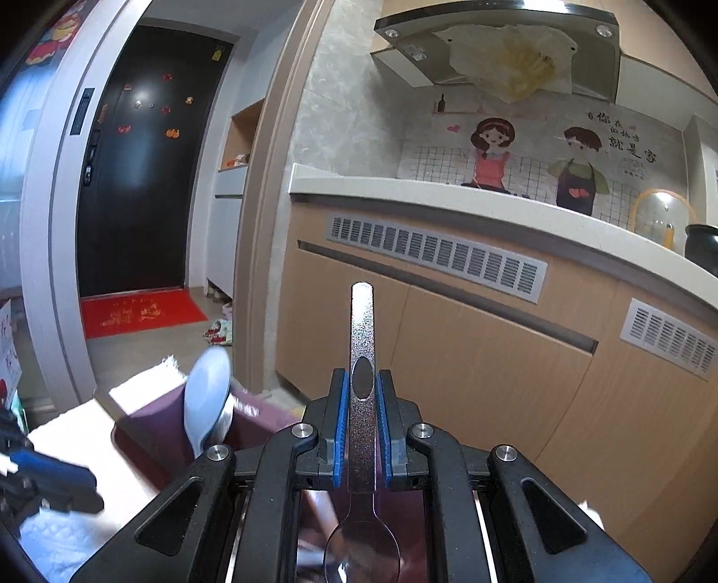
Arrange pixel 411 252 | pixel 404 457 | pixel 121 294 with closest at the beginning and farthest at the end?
pixel 404 457
pixel 411 252
pixel 121 294

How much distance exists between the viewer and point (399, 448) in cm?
7.4

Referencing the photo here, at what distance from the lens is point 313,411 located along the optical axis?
3.69 inches

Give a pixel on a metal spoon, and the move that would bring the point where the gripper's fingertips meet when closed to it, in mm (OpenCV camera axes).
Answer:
(361, 358), offset (0, -11, -4)

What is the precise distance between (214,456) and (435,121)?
1.43m

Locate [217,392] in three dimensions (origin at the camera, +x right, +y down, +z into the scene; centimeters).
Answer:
(-8.5, 5.3, 14.4)

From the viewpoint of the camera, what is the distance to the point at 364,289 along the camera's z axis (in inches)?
5.78

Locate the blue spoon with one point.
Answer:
[207, 403]

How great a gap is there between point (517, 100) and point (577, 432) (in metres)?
1.21

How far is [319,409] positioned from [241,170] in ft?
5.79

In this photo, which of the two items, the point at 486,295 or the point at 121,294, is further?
the point at 121,294

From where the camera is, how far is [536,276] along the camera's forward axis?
1.468 ft

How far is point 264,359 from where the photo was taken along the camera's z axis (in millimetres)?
1023

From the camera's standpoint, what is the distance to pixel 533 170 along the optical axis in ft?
2.76

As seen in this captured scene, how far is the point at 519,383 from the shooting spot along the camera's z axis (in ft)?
1.58

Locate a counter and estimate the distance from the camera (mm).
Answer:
(449,202), 522 mm

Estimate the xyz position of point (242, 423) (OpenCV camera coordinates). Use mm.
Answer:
(-70, 72, 145)

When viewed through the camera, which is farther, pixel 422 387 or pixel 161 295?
pixel 161 295

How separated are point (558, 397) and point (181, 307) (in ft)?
6.70

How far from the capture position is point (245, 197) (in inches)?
34.07
